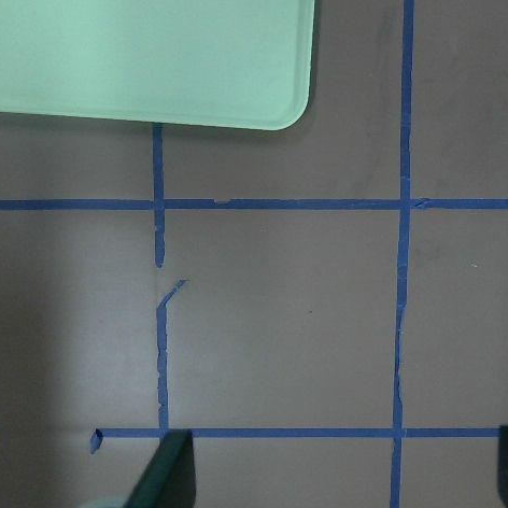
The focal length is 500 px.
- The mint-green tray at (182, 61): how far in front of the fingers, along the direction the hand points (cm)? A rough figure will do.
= 33
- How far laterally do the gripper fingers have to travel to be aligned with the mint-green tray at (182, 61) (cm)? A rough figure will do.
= left 13
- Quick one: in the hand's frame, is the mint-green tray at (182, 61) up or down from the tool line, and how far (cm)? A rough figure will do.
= up 21
